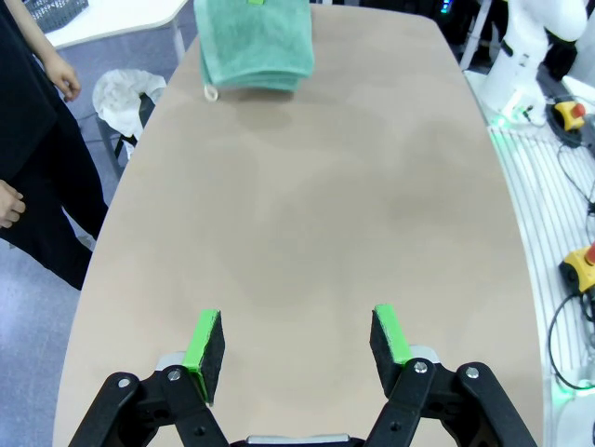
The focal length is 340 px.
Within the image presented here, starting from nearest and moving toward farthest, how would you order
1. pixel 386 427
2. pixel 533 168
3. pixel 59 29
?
pixel 386 427, pixel 533 168, pixel 59 29

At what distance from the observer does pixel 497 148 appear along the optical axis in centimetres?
69.1

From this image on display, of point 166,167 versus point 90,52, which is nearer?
point 166,167

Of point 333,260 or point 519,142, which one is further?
point 519,142

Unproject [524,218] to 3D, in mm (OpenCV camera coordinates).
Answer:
(481, -24, 597)

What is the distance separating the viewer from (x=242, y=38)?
1.501ft

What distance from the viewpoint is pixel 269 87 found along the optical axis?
0.515 meters

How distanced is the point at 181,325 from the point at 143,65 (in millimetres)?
2414

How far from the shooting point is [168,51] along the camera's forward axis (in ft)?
7.215

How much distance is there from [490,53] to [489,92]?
5.788ft

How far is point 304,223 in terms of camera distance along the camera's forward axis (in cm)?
42.5

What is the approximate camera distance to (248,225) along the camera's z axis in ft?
1.388

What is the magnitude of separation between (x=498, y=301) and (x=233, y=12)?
55.0 centimetres

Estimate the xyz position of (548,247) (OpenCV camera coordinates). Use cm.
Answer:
(52.3, 3.6, 56.3)

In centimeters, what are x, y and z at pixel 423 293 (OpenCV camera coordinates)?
(15.1, 7.6, 37.8)

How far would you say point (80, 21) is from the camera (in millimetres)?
829

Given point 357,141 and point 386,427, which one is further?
point 357,141

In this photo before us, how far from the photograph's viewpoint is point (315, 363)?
340 millimetres

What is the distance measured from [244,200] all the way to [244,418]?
26.9 centimetres

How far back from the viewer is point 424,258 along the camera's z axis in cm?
40.1

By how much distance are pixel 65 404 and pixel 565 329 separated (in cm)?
80.8

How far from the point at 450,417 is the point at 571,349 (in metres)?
0.614

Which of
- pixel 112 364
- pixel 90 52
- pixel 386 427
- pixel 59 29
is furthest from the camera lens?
pixel 90 52
